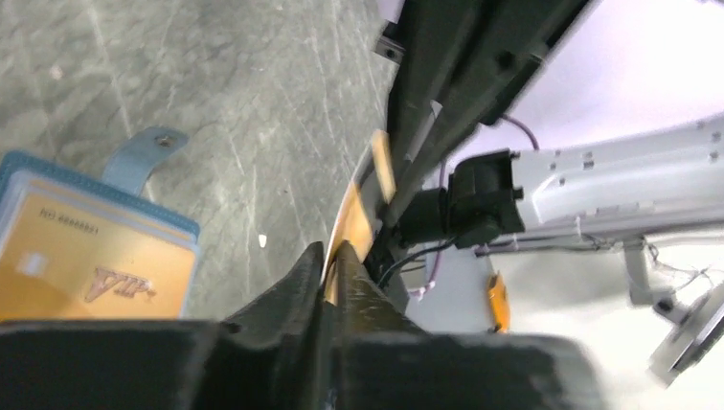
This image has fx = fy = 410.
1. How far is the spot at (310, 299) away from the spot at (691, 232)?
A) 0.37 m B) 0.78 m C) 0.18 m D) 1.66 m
B)
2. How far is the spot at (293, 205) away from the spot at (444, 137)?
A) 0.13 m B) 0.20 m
B)
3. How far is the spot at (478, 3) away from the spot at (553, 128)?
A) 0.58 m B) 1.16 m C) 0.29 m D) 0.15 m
A)
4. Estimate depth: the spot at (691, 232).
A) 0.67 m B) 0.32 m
A)
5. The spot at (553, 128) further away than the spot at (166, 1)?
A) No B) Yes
B)
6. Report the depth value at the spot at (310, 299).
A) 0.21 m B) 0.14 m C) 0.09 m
C)
